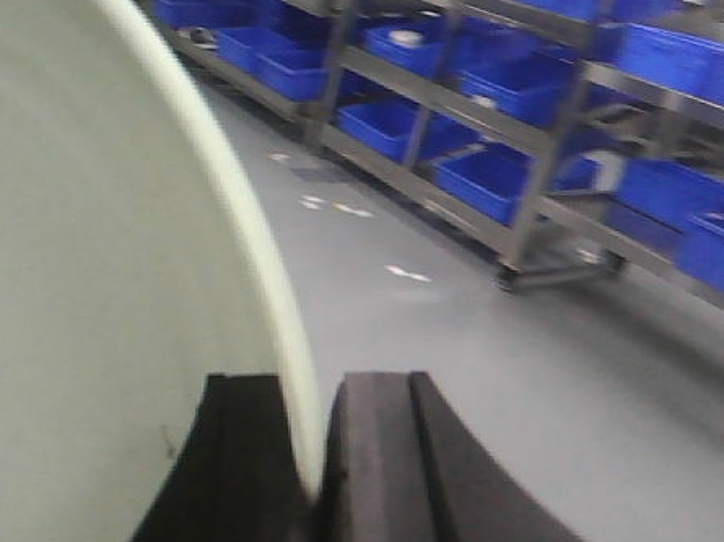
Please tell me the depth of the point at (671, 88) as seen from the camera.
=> That's 252.3 centimetres.
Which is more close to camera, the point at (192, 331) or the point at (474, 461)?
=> It's the point at (474, 461).
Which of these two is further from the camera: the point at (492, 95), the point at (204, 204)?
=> The point at (492, 95), by depth.
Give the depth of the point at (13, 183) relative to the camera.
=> 14.4 centimetres from the camera.
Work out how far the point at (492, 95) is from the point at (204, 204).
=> It's about 297.2 centimetres.
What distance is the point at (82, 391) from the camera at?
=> Looks like 14.9 centimetres.
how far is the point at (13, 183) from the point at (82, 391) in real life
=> That's roughly 4.0 centimetres.
